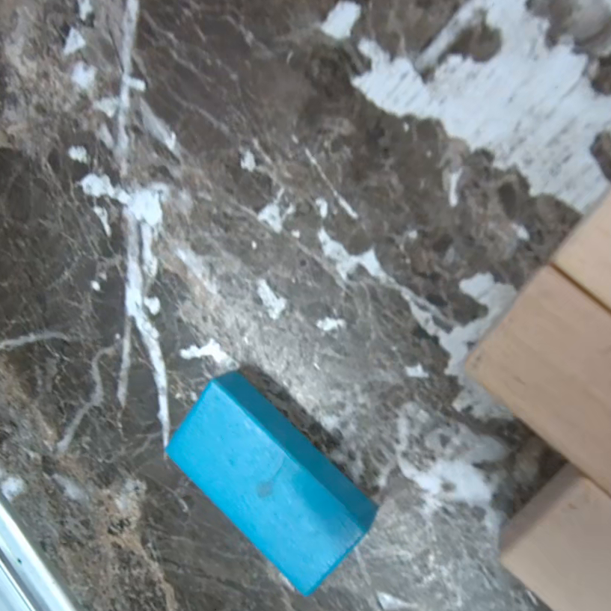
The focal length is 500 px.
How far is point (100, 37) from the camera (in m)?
0.154
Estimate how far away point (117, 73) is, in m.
0.155
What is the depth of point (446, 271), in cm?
13.4
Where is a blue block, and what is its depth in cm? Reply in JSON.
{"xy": [270, 482], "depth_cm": 14.4}
